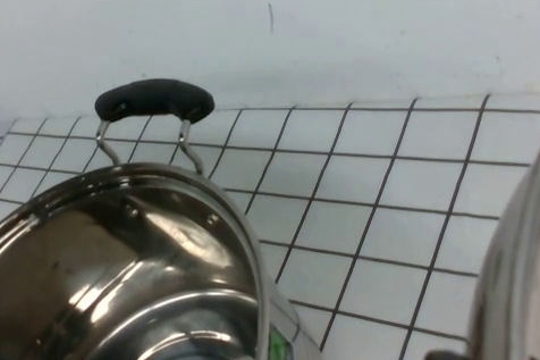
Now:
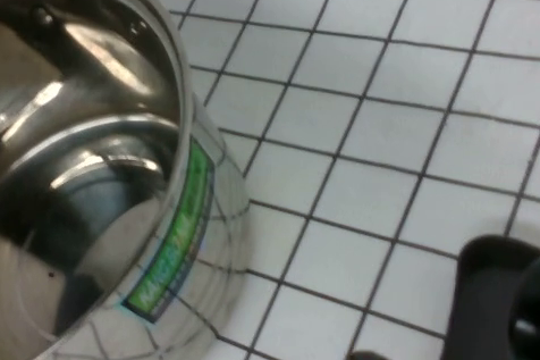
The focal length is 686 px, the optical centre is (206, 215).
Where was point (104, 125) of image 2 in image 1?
[183, 300]
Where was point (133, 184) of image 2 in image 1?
[213, 357]
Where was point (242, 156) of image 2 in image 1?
[317, 328]
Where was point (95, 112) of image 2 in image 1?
[175, 289]
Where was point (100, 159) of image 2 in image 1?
[182, 334]
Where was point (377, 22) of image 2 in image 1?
[439, 195]
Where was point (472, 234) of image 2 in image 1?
out of view
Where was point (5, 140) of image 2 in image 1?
[93, 320]
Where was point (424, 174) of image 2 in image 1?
hidden
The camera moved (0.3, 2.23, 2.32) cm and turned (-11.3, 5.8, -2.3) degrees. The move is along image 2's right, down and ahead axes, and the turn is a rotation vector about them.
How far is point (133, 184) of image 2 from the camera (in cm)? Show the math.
Same point in image 1: (213, 357)
Lens distortion: small
With the camera's turn undone = (213, 357) rotated by (11.3, -5.8, 2.3) degrees = (141, 219)
Shift in y = 219 - 184 = 35 px
Pixels from centre = 219 - 215 = 4 px
Depth = (focal length * move down - pixels from centre * move ahead) / shift = (686 * 2.23 - 4 * 2.32) / 35 = (1529.78 - 9.28) / 35 = 1520.5 / 35 = 43.4 cm
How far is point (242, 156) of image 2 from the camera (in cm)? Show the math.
Same point in image 1: (317, 328)
Lens distortion: small
With the camera's turn undone = (317, 328) rotated by (11.3, -5.8, 2.3) degrees = (244, 194)
Shift in y = 194 - 156 = 38 px
Pixels from centre = 194 - 215 = -21 px
Depth = (focal length * move down - pixels from centre * move ahead) / shift = (686 * 2.23 - (-21) * 2.32) / 38 = (1529.78 - (-48.72)) / 38 = 1578.5 / 38 = 41.5 cm
